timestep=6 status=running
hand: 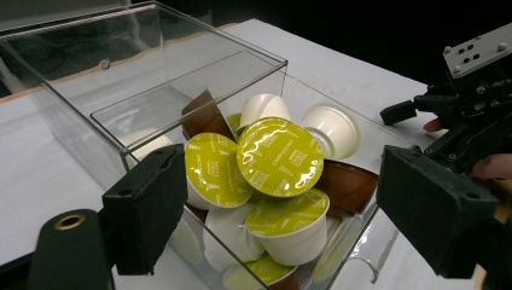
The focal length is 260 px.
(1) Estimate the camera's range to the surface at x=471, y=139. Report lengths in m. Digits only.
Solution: 0.272
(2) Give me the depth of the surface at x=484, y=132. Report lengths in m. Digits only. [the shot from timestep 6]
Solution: 0.273
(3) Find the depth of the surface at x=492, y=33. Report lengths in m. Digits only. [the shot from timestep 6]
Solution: 0.277
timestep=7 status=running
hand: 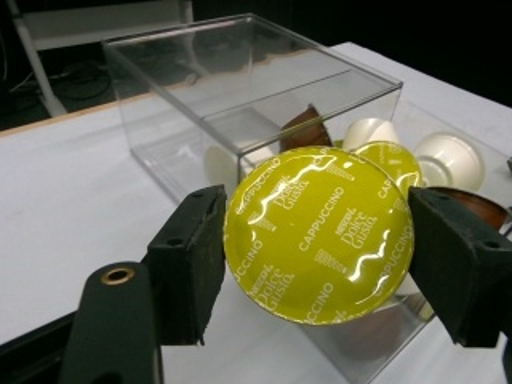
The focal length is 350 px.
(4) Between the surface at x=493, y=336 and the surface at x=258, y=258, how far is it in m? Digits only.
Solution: 0.054
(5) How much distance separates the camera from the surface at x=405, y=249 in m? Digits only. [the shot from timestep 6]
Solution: 0.286
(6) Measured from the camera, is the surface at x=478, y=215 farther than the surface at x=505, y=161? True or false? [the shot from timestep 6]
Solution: False.
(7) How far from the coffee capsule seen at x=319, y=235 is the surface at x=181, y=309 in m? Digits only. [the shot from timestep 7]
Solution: 0.037
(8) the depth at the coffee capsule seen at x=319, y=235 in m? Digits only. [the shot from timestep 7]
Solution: 0.087
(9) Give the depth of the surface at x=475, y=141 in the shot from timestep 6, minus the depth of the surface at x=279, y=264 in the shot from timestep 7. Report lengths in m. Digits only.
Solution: 0.187
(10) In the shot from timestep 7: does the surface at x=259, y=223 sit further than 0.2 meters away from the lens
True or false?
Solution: False.
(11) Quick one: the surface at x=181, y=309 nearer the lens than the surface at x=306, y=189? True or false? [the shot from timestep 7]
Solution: True.
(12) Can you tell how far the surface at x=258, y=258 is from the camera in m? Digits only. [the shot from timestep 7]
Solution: 0.088
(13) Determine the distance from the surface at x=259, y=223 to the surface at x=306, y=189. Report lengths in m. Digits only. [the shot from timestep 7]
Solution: 0.015
